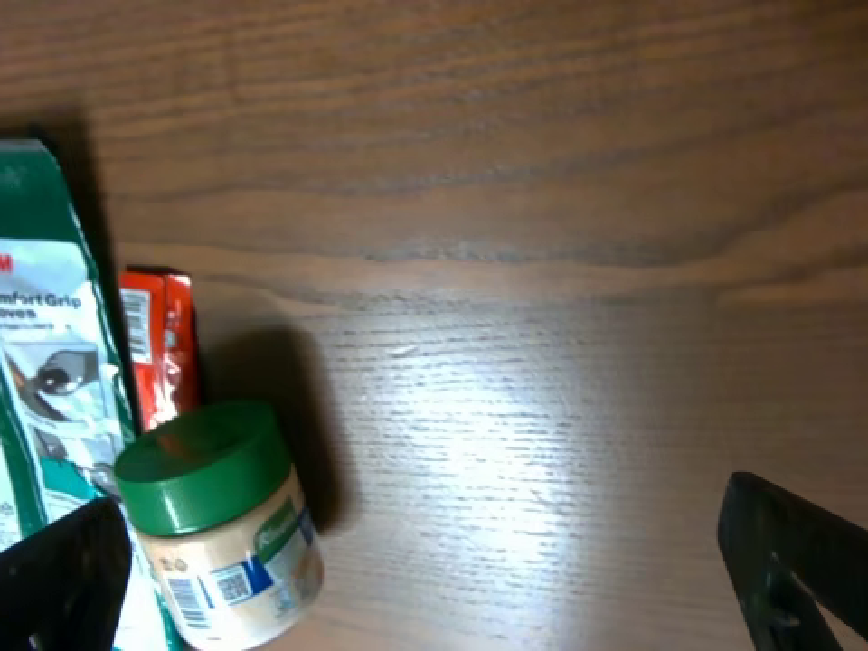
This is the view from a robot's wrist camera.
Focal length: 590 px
If a curtain were drawn across the photo starting from the left edge, would the jar be hidden before the centre is?
1: yes
2: no
1
If someone said the camera shows the jar on the gripper's right, would you agree or disagree?
1: agree
2: disagree
2
Relative to the package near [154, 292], does the gripper go toward or away from it when sliding slightly right in the camera's view?
1: toward
2: away from
2
If pixel rows were numbered from the bottom of the photo upward, which of the jar or the package would sit on a higher-numbered row?
1: the jar
2: the package
2
